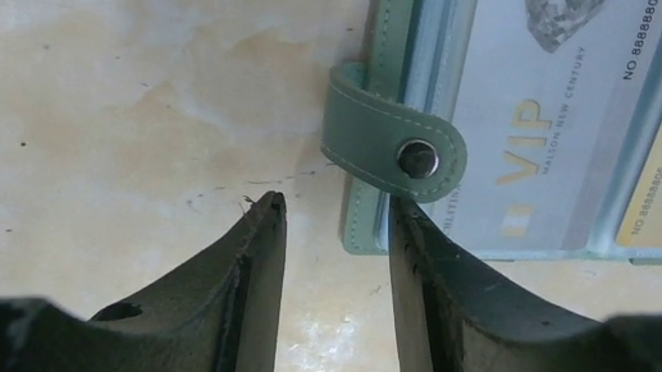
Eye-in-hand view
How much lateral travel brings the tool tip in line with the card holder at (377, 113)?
About 0.010 meters to the right, I think.
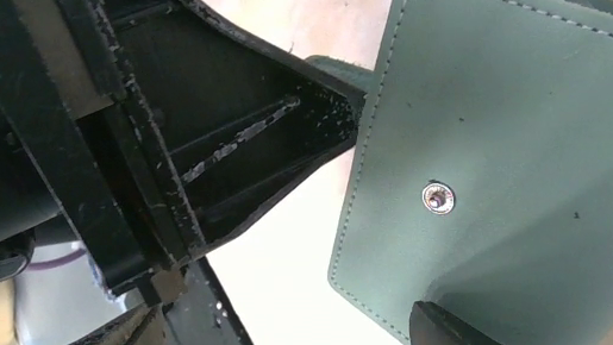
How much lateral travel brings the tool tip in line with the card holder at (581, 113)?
About 0.061 meters to the right, I think.
